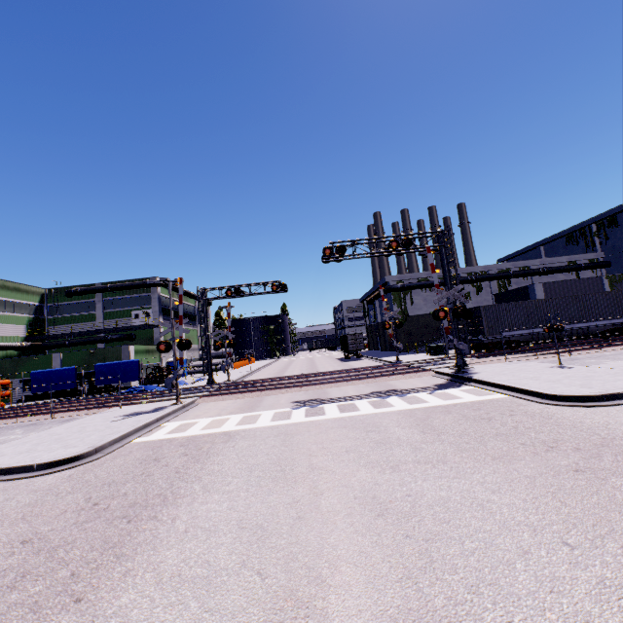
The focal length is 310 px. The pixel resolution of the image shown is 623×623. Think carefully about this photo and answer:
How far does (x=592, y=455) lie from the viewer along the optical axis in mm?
6297

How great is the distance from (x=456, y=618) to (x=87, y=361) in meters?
43.7

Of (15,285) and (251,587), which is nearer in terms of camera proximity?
(251,587)

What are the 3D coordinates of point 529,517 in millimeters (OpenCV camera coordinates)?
(3181, 3010, 4555)

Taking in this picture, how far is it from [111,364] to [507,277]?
48255 millimetres

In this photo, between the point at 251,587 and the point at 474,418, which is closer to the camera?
the point at 251,587

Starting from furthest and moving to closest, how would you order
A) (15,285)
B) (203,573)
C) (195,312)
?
(195,312) → (15,285) → (203,573)

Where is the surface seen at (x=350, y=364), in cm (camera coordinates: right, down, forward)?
(454, 610, 3584)

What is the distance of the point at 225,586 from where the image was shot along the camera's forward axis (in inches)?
153

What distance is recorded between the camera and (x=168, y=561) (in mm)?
4508

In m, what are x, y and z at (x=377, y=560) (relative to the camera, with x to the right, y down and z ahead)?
(0.85, 3.22, 4.04)

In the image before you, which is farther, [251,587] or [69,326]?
[69,326]

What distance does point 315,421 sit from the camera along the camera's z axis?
11.5m

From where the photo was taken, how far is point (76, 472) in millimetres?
8914

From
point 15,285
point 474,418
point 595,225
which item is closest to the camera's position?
point 474,418

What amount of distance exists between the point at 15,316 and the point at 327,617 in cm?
5333

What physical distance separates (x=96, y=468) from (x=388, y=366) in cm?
2026

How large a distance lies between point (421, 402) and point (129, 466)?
10.4m

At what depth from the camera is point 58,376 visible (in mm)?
28203

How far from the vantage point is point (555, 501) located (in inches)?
191

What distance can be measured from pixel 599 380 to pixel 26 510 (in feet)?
58.7

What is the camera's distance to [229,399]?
19281 millimetres

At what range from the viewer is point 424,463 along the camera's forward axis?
6.80 meters
